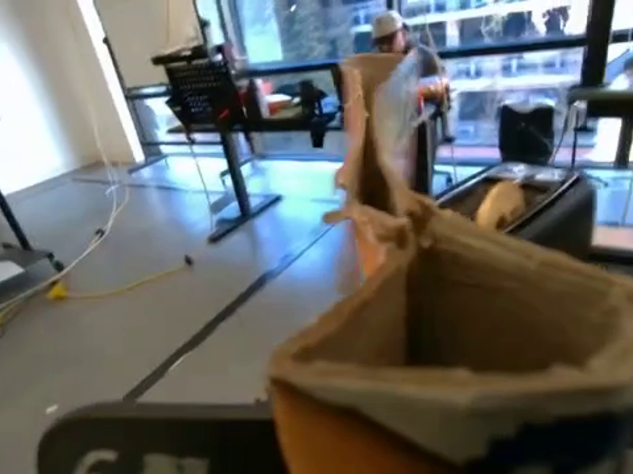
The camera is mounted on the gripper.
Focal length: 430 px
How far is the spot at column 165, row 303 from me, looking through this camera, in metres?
Approximately 2.378 metres.
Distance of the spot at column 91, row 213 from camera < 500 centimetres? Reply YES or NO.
YES.
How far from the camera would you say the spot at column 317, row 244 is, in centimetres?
Approximately 271.8 centimetres.
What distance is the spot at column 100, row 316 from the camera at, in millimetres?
Approximately 2360 millimetres.
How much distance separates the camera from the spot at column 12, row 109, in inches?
Approximately 161.1 inches.
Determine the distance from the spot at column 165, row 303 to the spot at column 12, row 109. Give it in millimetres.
Approximately 3056 millimetres.
